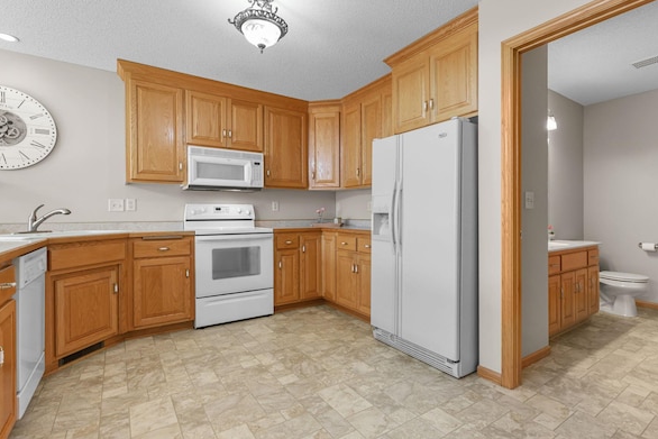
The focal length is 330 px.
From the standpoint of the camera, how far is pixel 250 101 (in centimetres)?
365

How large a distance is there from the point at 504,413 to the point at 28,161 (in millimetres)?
3911

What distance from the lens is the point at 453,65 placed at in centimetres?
235

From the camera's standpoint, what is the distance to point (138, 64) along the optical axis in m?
3.01

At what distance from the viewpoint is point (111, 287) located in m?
2.71

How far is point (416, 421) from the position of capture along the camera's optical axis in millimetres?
1727

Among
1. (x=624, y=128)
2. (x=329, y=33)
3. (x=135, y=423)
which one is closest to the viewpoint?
(x=135, y=423)

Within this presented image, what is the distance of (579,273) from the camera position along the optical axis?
3027 mm

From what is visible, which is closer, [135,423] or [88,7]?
[135,423]

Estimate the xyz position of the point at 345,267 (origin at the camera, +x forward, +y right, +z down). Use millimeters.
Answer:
(3500, 175, 501)

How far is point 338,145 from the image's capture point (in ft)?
13.0

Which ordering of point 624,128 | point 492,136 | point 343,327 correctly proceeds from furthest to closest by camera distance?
point 624,128 → point 343,327 → point 492,136

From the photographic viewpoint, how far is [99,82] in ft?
10.3

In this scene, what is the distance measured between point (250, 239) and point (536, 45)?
9.11 feet

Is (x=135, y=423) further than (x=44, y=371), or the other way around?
(x=44, y=371)

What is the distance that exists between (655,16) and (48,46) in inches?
180

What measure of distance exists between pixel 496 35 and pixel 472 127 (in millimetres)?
569

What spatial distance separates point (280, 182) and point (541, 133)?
2.61 metres

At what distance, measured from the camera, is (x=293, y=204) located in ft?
14.1

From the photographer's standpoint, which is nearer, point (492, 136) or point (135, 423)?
point (135, 423)

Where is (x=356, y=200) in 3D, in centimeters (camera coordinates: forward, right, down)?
(420, 35, -24)

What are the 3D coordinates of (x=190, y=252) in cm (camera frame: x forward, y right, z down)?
(312, -127, 30)

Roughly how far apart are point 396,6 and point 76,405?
3.07 m
